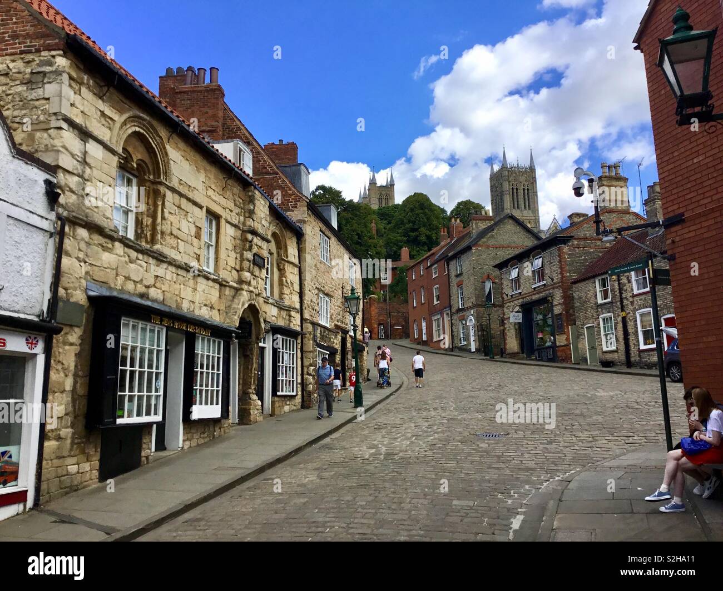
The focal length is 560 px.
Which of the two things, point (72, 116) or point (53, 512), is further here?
point (72, 116)

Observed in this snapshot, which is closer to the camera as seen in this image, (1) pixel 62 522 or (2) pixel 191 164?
(1) pixel 62 522

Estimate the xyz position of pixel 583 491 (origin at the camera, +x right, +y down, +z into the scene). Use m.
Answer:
(2.87, 2.54, 7.30)

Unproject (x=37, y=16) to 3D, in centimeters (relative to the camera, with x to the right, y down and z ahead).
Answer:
(-503, -434, 876)

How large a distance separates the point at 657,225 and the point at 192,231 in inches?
359

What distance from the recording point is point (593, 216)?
3297 centimetres

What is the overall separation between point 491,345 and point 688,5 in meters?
29.6

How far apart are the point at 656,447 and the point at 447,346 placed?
122 feet

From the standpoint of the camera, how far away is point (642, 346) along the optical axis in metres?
26.3

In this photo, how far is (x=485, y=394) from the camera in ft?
64.1

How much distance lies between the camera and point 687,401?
6852 millimetres

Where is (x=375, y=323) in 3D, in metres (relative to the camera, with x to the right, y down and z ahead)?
(1.61, 3.20, 64.19)

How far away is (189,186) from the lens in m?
12.4

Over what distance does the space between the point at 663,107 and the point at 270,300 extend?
11.6m

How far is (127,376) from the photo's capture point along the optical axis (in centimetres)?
953

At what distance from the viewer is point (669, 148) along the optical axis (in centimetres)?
809

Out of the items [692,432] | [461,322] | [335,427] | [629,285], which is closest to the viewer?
[692,432]

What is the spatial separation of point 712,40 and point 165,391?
34.5 feet

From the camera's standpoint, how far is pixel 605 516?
20.2ft

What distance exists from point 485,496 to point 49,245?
7.02 metres

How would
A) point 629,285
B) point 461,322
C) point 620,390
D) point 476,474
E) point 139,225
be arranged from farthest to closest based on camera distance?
point 461,322 > point 629,285 > point 620,390 > point 139,225 > point 476,474

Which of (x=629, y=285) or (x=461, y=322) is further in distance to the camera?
(x=461, y=322)

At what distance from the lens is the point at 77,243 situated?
866cm
